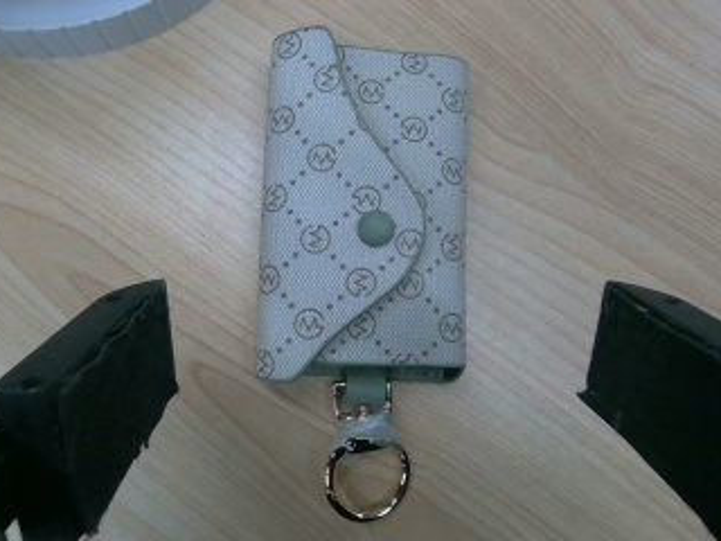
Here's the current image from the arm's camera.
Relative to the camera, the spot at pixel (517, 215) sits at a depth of 17.4 centimetres.
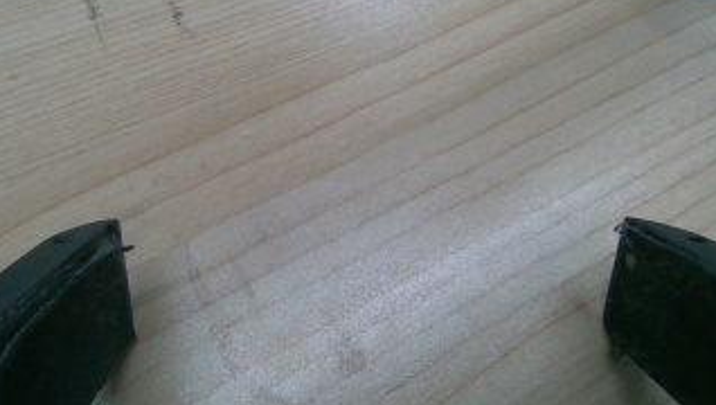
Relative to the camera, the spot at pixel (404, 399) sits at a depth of 9.0 centimetres.
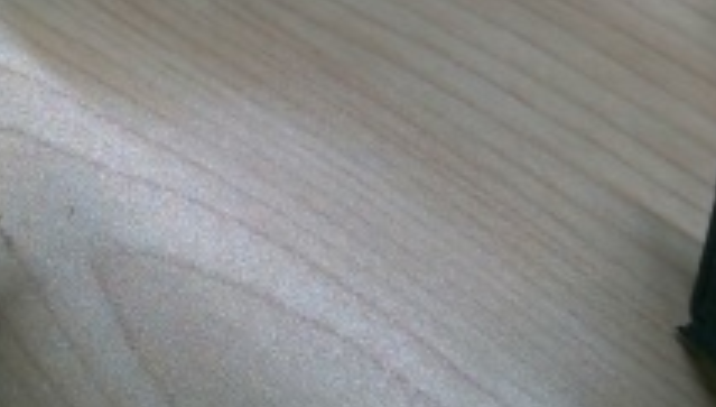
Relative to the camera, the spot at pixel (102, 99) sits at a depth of 10.5 centimetres.
